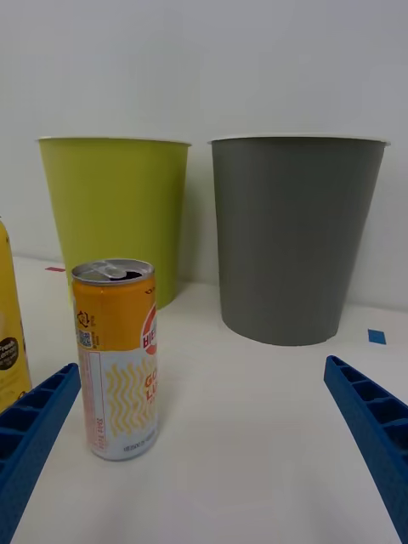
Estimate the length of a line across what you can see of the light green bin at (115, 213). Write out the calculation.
Real span ≈ 17.0 cm
Edge pixels: (54, 215), (180, 226)
Span in the image = √((180 - 54)² + (226 - 215)²) = 126 px
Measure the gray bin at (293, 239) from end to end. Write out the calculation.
Real span ≈ 23.0 cm
Edge pixels: (299, 136), (299, 345)
Span in the image = 345 - 136 = 209 px
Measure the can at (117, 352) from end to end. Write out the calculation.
Real span ≈ 13.9 cm
Edge pixels: (112, 259), (123, 460)
Span in the image = √((123 - 112)² + (460 - 259)²) = 201 px
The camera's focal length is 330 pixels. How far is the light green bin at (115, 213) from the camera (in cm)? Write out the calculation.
Distance from the camera = focal length × real span / span in the image = 330 × 17.0 / 126 = 44.5 cm
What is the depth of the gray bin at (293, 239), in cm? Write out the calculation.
Distance from the camera = focal length × real span / span in the image = 330 × 23.0 / 209 = 36.3 cm
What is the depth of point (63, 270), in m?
0.648
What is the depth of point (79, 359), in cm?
21.4
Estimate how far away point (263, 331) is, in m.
0.394
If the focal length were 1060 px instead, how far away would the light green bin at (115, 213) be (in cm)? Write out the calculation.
Distance from the camera = focal length × real span / span in the image = 1060 × 17.0 / 126 = 143.0 cm
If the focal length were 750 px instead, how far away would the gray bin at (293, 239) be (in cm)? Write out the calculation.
Distance from the camera = focal length × real span / span in the image = 750 × 23.0 / 209 = 82.5 cm
